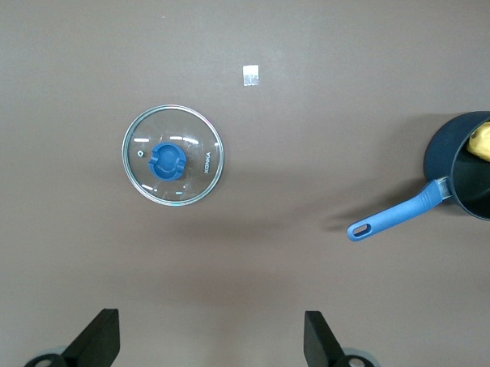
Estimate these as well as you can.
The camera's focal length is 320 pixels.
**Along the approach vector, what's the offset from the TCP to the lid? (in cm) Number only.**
32.8

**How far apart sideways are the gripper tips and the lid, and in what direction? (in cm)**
8.4 left

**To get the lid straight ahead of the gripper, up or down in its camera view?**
up

